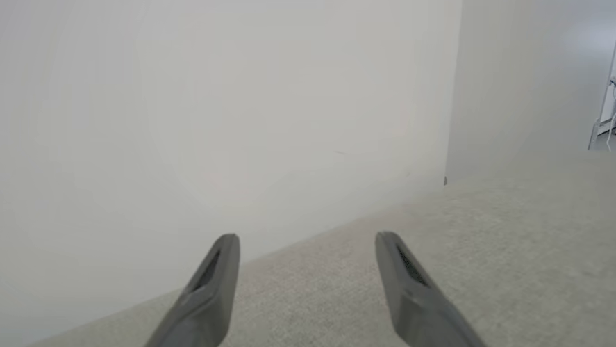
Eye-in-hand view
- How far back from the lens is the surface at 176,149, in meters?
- 0.346m.
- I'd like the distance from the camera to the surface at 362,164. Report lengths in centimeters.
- 51.0cm.
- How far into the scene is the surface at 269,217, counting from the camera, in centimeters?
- 42.9cm.
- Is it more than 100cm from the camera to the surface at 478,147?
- No.
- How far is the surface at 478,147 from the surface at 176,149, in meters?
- 0.560m.
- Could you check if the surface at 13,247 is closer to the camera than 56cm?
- Yes.
